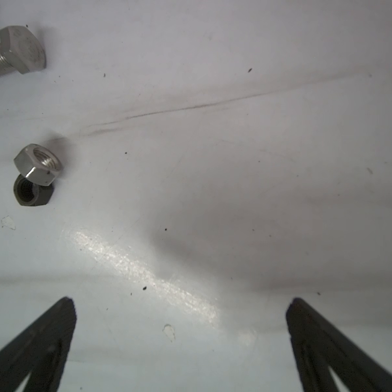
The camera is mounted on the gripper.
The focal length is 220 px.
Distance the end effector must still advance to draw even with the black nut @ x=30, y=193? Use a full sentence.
The black nut @ x=30, y=193 lies ahead of the gripper tips, along the gripper axis, by 75 mm.
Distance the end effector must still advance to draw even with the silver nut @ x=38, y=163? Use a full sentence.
The silver nut @ x=38, y=163 lies ahead of the gripper tips, along the gripper axis, by 63 mm.
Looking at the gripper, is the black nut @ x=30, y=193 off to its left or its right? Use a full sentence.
The lateral correction needed for the black nut @ x=30, y=193 is to the left.
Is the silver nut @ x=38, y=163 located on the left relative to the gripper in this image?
Yes
